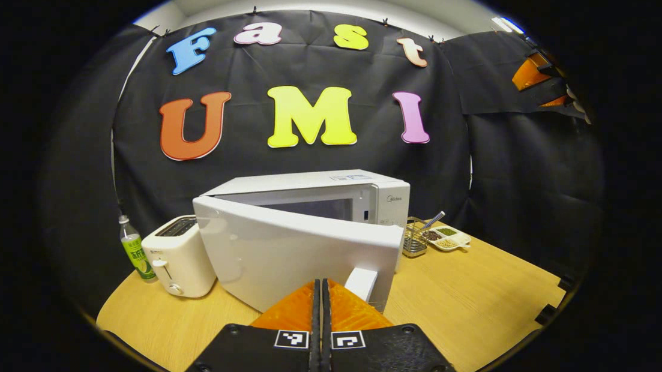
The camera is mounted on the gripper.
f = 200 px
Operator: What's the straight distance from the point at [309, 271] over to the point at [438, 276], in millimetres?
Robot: 379 mm.
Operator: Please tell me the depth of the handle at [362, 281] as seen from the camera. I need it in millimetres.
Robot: 131 mm.
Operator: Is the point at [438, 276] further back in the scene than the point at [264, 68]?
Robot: Nope.
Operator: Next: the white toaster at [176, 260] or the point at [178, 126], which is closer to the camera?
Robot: The white toaster at [176, 260].
